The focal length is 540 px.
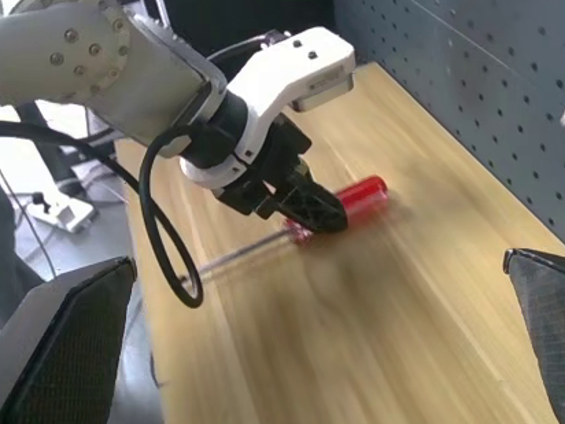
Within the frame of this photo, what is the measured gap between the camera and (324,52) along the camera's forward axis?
0.320 metres

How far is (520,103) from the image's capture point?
37.5cm

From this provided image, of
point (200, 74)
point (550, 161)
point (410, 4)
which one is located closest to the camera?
point (200, 74)

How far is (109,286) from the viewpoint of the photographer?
92mm

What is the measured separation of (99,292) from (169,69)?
214 mm

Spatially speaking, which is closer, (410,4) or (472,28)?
(472,28)

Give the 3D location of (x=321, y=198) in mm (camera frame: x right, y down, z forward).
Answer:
(27, -9, 374)

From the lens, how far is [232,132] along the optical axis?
31.1cm

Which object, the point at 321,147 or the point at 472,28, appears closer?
the point at 472,28

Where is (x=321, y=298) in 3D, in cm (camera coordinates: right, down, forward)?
(2.7, 6.0, 37.2)

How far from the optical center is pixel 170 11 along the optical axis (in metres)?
0.757

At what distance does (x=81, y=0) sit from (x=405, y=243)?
266 mm

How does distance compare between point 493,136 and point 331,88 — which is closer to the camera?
point 331,88

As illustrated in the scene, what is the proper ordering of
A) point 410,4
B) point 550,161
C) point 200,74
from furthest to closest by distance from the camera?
1. point 410,4
2. point 550,161
3. point 200,74

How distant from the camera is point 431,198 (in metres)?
0.427

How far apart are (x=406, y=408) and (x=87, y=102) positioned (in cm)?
23.9

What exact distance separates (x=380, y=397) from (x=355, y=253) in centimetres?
11.5

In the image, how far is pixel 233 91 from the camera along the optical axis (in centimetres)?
33.0

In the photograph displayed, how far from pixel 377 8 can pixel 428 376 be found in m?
0.384

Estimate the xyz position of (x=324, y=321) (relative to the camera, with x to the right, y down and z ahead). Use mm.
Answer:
(28, 73, 358)

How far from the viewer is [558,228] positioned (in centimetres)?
37.5

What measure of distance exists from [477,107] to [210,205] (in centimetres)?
23.2

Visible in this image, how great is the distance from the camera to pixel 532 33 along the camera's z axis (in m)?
0.340
